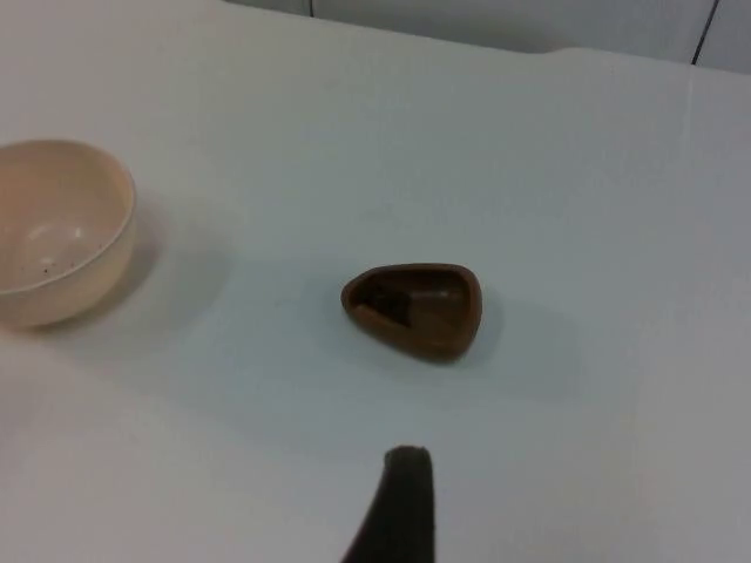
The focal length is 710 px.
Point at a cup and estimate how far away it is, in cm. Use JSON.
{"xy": [417, 307], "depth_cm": 49.6}
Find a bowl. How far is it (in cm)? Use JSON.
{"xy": [59, 229], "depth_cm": 53.6}
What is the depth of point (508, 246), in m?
0.538
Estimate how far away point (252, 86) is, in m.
0.676
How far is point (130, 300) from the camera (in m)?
0.502
